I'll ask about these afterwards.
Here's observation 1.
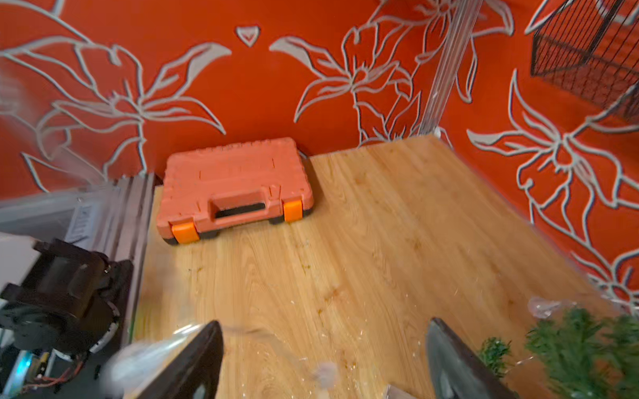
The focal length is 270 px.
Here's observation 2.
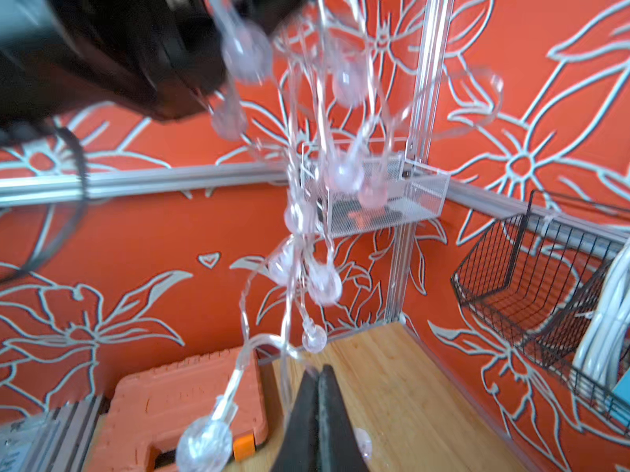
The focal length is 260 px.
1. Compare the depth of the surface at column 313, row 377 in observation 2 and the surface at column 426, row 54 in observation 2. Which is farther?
surface at column 426, row 54 in observation 2
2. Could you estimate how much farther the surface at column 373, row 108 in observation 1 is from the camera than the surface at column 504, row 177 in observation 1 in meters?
0.094
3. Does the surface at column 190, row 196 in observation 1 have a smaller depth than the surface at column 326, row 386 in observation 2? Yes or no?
no
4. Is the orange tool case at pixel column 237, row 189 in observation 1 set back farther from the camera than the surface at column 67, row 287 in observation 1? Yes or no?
yes
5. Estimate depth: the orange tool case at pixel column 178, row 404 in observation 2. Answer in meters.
0.497
